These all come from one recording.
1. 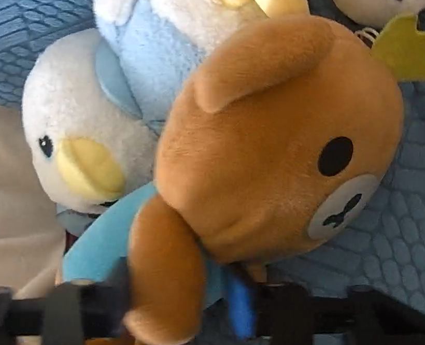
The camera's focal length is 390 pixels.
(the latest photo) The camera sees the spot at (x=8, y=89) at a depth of 24.6 cm.
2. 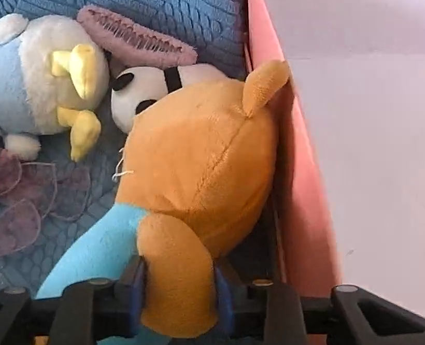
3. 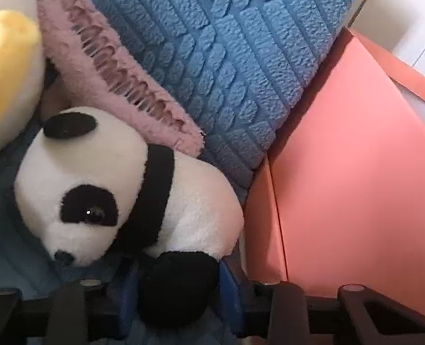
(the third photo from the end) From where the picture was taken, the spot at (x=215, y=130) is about 11.9 cm away.
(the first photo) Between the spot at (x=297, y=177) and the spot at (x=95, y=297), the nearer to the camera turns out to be the spot at (x=95, y=297).
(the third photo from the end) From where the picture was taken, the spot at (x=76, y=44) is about 19.9 cm away.
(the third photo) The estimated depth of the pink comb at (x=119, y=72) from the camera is 15.9 cm.
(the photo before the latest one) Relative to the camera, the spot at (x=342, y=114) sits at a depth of 34.2 cm.
